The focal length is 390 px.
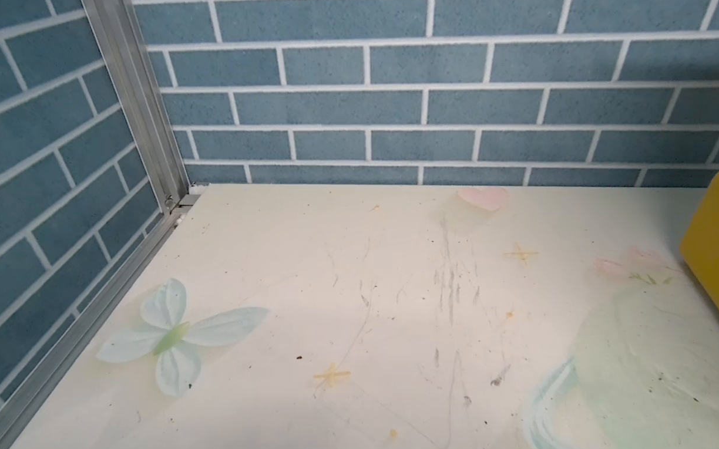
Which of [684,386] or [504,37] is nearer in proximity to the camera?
[684,386]

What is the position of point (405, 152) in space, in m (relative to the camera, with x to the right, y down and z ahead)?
(0.053, -0.077, 0.471)

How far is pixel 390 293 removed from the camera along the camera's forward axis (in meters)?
0.31

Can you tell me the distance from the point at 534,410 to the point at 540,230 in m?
0.18

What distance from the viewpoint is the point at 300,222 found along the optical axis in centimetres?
39.2

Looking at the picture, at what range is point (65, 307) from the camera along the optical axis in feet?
1.18

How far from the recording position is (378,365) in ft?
0.84

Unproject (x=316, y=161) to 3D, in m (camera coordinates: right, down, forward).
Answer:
(-0.052, -0.070, 0.487)

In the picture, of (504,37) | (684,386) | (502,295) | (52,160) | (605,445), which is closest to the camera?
(605,445)

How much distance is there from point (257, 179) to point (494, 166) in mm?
292

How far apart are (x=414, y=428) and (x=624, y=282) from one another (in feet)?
0.69

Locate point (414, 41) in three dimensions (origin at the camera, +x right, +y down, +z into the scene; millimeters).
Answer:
(55, -170, 408)

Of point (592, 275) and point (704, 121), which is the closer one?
point (592, 275)

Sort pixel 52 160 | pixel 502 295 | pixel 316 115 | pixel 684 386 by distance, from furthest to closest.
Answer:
pixel 316 115 → pixel 52 160 → pixel 502 295 → pixel 684 386

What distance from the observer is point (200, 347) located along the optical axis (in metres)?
0.28

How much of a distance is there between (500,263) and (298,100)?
0.898 feet

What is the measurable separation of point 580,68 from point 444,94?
0.441 ft

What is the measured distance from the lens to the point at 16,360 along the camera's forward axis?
31.3 cm

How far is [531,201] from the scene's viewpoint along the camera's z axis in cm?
40.8

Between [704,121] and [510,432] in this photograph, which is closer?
[510,432]

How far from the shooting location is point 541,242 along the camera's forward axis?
35.4 cm

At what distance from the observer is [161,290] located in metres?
0.32

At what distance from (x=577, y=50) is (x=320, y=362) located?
1.210 feet
